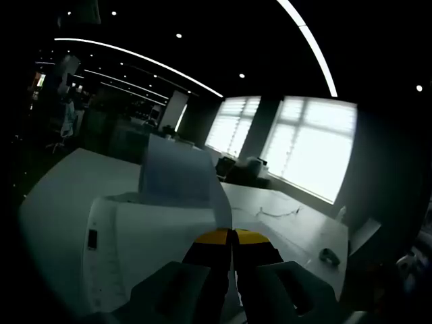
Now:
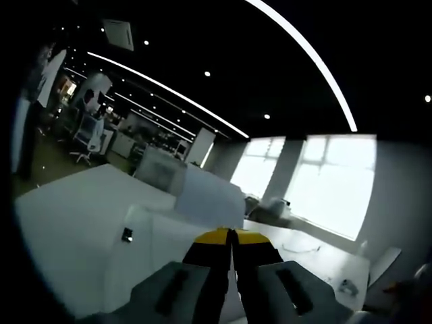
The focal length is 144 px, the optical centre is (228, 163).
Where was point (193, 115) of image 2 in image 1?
[165, 78]
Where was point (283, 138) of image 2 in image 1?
[259, 97]
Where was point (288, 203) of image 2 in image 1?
[265, 162]
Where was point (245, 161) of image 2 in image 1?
[219, 121]
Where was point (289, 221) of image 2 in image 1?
[266, 180]
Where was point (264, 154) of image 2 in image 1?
[239, 113]
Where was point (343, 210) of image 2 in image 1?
[321, 173]
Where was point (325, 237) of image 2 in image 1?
[303, 198]
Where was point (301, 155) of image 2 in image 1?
[277, 115]
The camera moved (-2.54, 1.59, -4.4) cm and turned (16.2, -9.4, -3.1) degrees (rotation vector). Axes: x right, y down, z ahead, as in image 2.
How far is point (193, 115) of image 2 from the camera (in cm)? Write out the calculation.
Same point in image 1: (165, 78)
Lens distortion: too large to triangulate
Depth ~ 505.0 cm
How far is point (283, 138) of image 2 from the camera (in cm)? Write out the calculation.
Same point in image 1: (259, 97)
Lens distortion: too large to triangulate
Depth ~ 372.9 cm
